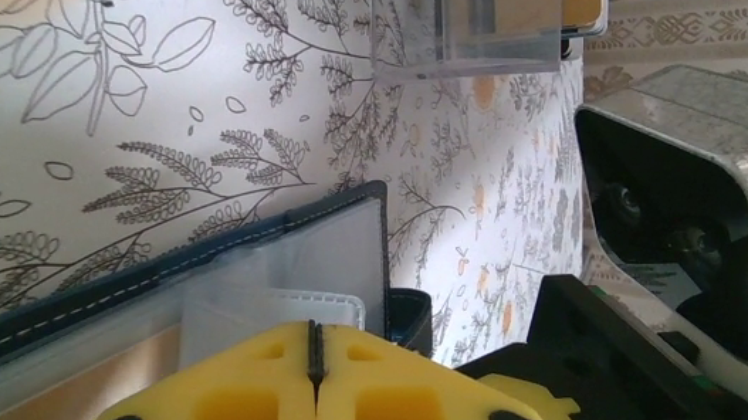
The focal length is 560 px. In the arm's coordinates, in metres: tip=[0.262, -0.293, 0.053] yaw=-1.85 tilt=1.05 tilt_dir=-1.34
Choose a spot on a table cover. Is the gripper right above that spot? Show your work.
Table cover: pixel (16, 121)
Where the gripper would land: (187, 322)
Error right in the image ≈ -0.030 m
Error up in the image ≈ 0.039 m
Image right, in the arm's axes = (cos(yaw), sin(yaw)) = (cos(-1.85), sin(-1.85)) = (-0.276, -0.961)
Image up, in the arm's axes = (-sin(yaw), cos(yaw)) = (0.961, -0.276)
Move = error right × image right + error up × image up = -0.030 × (-0.276, -0.961) + 0.039 × (0.961, -0.276) = (0.046, 0.018) m
Goal = tip + move = (0.262, -0.293) + (0.046, 0.018) = (0.308, -0.275) m
Length of the move = √(0.046² + 0.018²) = 0.049 m
Lined up (within 0.02 m)? 0.049 ≥ 0.02, so no
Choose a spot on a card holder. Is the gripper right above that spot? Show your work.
Card holder: pixel (58, 317)
Where the gripper would land: (187, 322)
Error right in the image ≈ -0.023 m
Error up in the image ≈ 0.006 m
Image right, in the arm's axes = (cos(yaw), sin(yaw)) = (cos(-1.85), sin(-1.85)) = (-0.276, -0.961)
Image up, in the arm's axes = (-sin(yaw), cos(yaw)) = (0.961, -0.276)
Move = error right × image right + error up × image up = -0.023 × (-0.276, -0.961) + 0.006 × (0.961, -0.276) = (0.012, 0.020) m
Goal = tip + move = (0.262, -0.293) + (0.012, 0.020) = (0.274, -0.273) m
Length of the move = √(0.012² + 0.020²) = 0.023 m
Lined up (within 0.02 m)? 0.023 ≥ 0.02, so no
